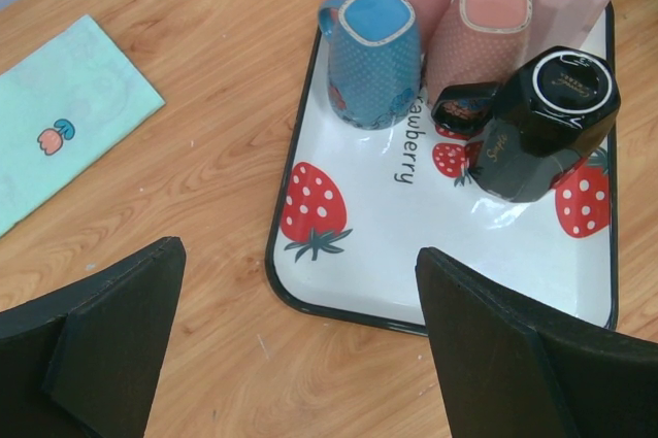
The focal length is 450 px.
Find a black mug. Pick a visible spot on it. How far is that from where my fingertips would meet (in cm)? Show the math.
Where the fingertips would meet: at (295, 250), depth ≈ 14.9 cm
Black mug: at (555, 103), depth ≈ 27.6 cm
Ahead = object depth − fingertip depth = 27.6 − 14.9 = 12.7 cm
Right of the fingertips ≈ 16.2 cm
Down from the fingertips ≈ -7.6 cm
Straight-line distance = √(ahead² + right² + down²) = √(12.7² + 16.2² + (-7.6)²) = 21.9 cm
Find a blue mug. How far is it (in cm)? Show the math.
Location: (372, 35)
Edge pixels: (328, 64), (421, 51)
Apparent size = √((421 − 328)² + (64 − 51)²) = 94 px
Actual size ≈ 7.2 cm
Depth = focal length × actual size / apparent size = 450 × 7.2 / 94 = 34.5 cm
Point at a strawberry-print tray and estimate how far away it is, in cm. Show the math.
Location: (372, 205)
Edge pixels: (286, 166), (616, 243)
Apparent size = √((616 − 286)² + (243 − 166)²) = 339 px
Actual size ≈ 26.7 cm
Depth = focal length × actual size / apparent size = 450 × 26.7 / 339 = 35.4 cm
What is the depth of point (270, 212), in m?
0.40
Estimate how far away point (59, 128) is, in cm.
44.4
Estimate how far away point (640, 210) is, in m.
0.36
